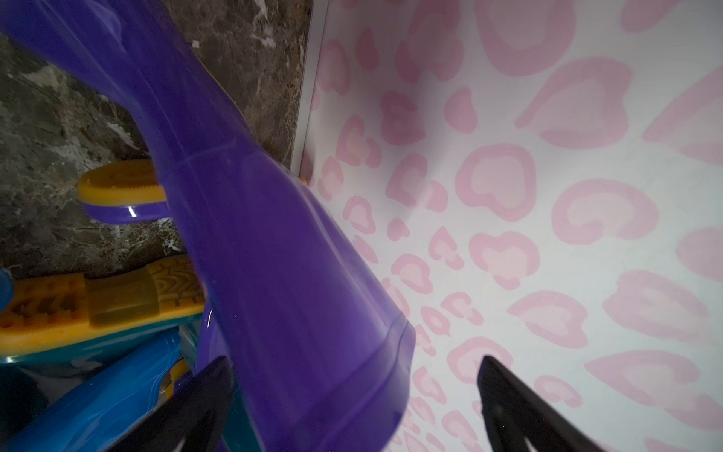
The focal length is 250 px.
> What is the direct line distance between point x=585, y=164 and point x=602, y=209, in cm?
roughly 3.5 centimeters
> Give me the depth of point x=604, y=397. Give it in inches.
roughly 9.6 inches
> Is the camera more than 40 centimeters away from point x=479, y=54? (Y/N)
N
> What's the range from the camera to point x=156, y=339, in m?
roughly 0.328 meters
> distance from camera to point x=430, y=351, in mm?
roughly 388 millimeters
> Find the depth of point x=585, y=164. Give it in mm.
roughly 192 millimeters
